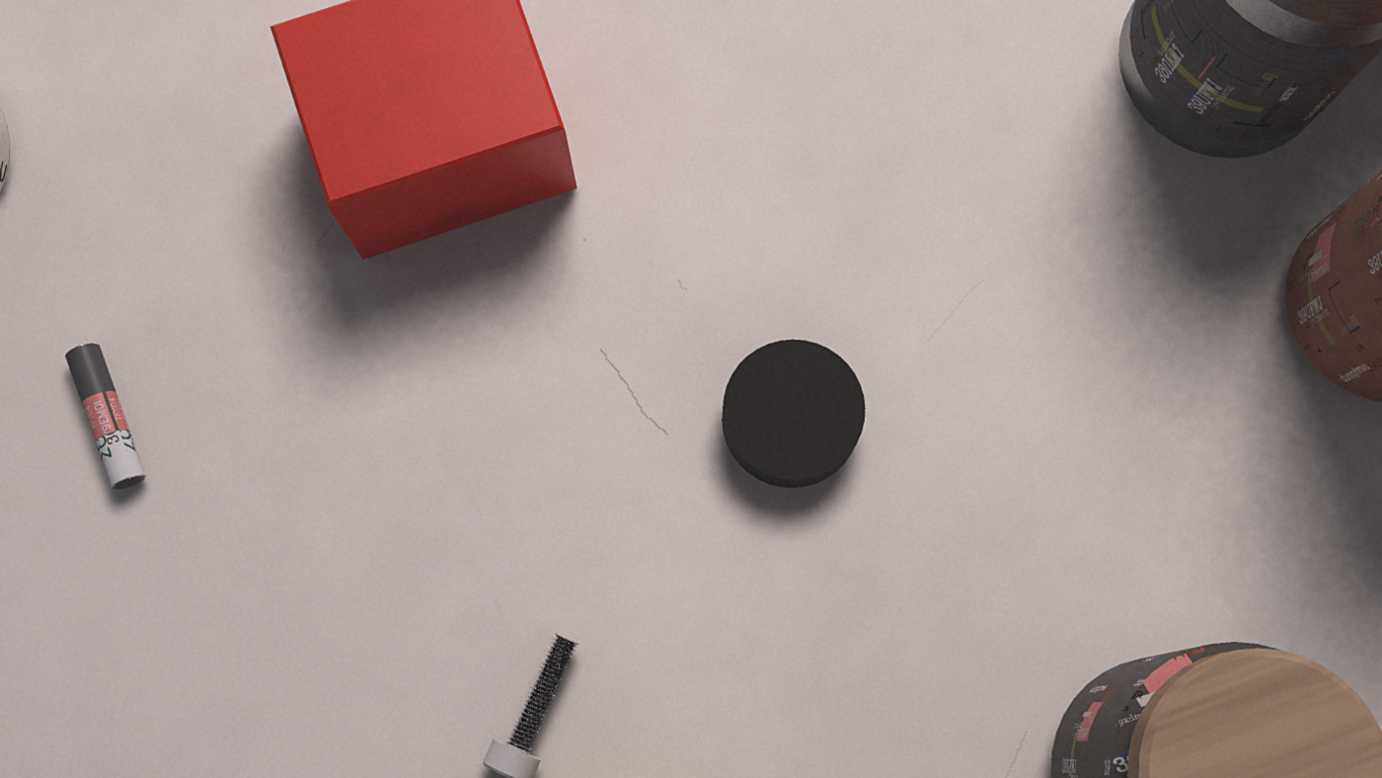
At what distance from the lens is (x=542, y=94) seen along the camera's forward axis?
49.6 cm

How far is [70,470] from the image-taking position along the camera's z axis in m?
0.530

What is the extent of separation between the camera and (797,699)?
0.516 m

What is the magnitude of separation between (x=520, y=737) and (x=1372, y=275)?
26.7 cm

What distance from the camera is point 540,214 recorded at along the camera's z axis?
0.547 meters

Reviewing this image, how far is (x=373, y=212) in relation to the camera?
50.6 cm

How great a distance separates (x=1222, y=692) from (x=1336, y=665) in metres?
0.118

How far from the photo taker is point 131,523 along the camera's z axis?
1.730 ft

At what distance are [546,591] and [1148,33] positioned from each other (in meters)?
0.244

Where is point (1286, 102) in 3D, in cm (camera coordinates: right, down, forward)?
(17.0, -8.2, 50.2)

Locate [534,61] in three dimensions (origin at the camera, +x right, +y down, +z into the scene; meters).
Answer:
(-0.044, -0.093, 0.498)

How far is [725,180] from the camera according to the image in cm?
54.9

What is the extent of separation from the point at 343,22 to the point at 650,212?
110 mm

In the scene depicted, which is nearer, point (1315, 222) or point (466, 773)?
point (466, 773)

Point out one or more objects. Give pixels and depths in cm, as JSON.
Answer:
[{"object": "block", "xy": [423, 115], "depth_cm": 49.4}, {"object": "cap", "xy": [793, 413], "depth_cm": 51.6}]

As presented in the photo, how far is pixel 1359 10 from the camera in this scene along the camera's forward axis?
1.466 feet

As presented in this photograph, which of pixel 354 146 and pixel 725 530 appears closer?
pixel 354 146
